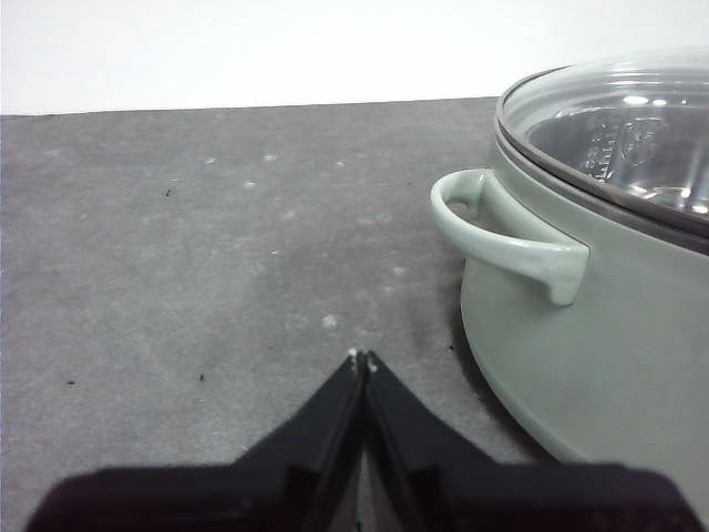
Q: What depth would a depth sensor at the camera report for pixel [633, 188]? No need to be exact.
A: 0.32 m
Q: Give the depth of pixel [105, 425] relative to the camera. No need to be exact.
A: 0.26 m
Q: Give me the direct distance from pixel [579, 191] to pixel [263, 222]. No need to be exact.
A: 0.32 m
Q: Pixel [579, 191] — depth? No need to be exact.
A: 0.17 m
Q: How far is pixel [365, 423] away from pixel [525, 252]? No need to be exact.
A: 0.09 m
Q: what depth is pixel [365, 423] at
No need to be exact.
A: 0.11 m
Q: Which is more close to camera, pixel [263, 222] or pixel [567, 316]?
A: pixel [567, 316]
Q: How far back from the lens is pixel [525, 252]? No need to be exact.
A: 0.17 m
